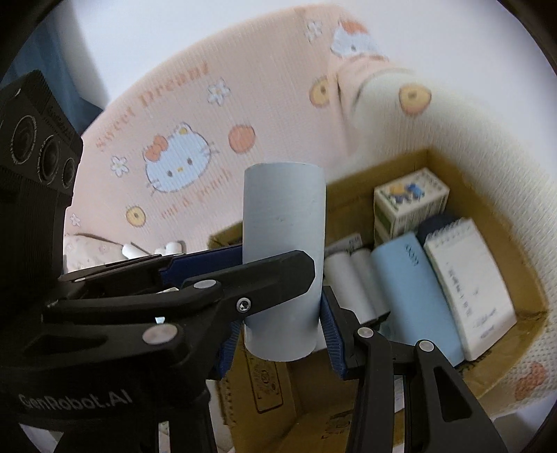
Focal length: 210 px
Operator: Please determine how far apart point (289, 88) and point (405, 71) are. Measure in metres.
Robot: ~0.25 metres
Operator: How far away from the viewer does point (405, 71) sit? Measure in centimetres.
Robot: ~21 centimetres
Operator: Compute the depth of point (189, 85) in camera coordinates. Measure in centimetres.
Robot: ~35 centimetres
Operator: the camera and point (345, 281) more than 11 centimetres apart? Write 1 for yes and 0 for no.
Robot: 1
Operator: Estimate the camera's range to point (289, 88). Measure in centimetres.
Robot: ~39 centimetres
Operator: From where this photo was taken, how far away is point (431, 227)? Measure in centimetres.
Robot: ~19 centimetres
